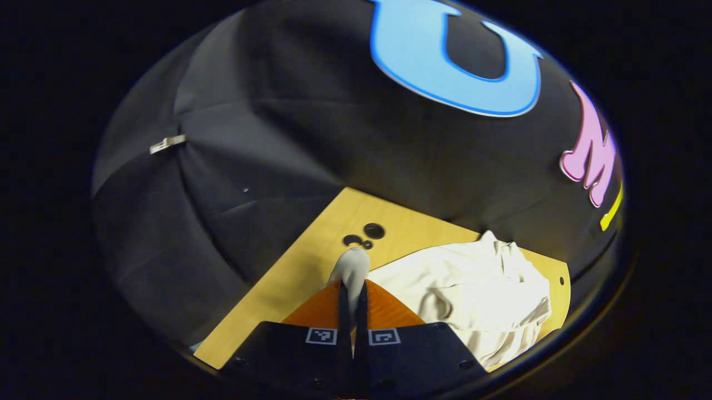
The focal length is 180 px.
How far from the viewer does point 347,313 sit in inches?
3.38

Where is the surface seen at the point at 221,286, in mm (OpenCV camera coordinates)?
(-489, 342, 441)

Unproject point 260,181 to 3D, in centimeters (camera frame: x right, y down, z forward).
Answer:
(-28.1, -7.4, 46.4)

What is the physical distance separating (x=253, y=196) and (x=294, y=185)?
137 mm

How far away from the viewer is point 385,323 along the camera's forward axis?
76 millimetres

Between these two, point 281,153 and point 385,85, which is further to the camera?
point 281,153

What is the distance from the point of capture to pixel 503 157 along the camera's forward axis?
24.6cm

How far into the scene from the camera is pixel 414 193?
443mm

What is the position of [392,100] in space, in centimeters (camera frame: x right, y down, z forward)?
(6.6, -21.2, 26.4)

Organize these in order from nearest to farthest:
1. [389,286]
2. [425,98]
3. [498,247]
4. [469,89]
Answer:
[469,89] < [425,98] < [389,286] < [498,247]

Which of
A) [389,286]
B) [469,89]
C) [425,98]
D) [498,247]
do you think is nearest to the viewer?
[469,89]

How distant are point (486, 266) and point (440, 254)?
5.94 inches

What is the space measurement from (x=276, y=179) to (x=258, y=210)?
13.7cm

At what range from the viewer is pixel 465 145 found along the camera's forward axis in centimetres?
27.4

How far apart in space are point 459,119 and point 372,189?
319 mm

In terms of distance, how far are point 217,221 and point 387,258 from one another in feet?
1.625

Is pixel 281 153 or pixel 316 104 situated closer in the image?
pixel 316 104

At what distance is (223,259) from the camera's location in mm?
451

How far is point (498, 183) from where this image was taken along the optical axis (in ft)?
0.967

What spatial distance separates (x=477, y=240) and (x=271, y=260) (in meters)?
0.713

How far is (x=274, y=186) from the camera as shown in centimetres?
49.2

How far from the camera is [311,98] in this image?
0.310 m

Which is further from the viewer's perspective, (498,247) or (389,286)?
(498,247)
